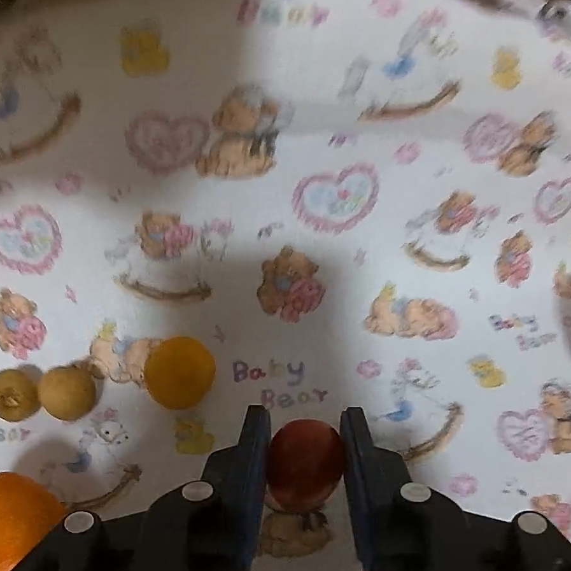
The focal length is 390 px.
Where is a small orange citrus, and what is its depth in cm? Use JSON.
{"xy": [180, 371], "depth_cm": 13.8}
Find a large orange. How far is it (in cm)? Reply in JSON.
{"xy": [0, 532], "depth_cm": 7.4}
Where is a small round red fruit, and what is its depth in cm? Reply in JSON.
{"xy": [306, 459], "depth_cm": 10.2}
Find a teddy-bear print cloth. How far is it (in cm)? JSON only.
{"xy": [188, 160], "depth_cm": 12.5}
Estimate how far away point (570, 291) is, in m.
0.21
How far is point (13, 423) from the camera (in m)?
0.14
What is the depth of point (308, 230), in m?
0.16
